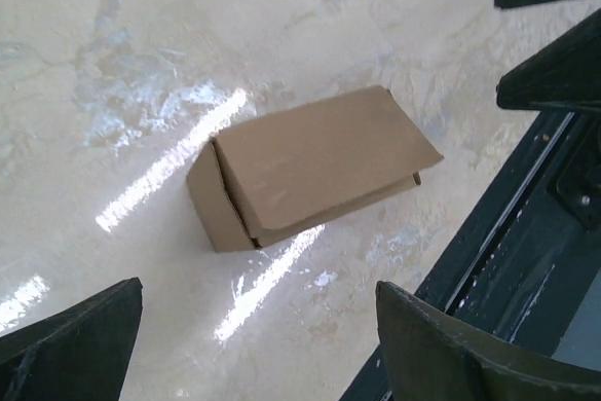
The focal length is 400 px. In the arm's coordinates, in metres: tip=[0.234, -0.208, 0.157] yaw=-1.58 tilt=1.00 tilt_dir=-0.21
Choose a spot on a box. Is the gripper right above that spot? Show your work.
Box: at (279, 174)
Going straight down, the gripper lands at: (204, 280)
Gap right in the picture ≈ 0.021 m
Gap up in the picture ≈ 0.052 m
Picture right, in the arm's axes = (cos(yaw), sin(yaw)) = (cos(-1.58), sin(-1.58)) = (-0.009, -1.000)
Picture up, in the arm's axes = (-sin(yaw), cos(yaw)) = (1.000, -0.009)
Move = gap right · picture right + gap up · picture up = 0.021 · (-0.009, -1.000) + 0.052 · (1.000, -0.009) = (0.052, -0.021) m
Goal = tip + move = (0.234, -0.208) + (0.052, -0.021) = (0.286, -0.229) m
Length of the move = √(0.052² + (-0.021)²) = 0.056 m
Lined up (within 0.02 m)? 0.056 ≥ 0.02, so no
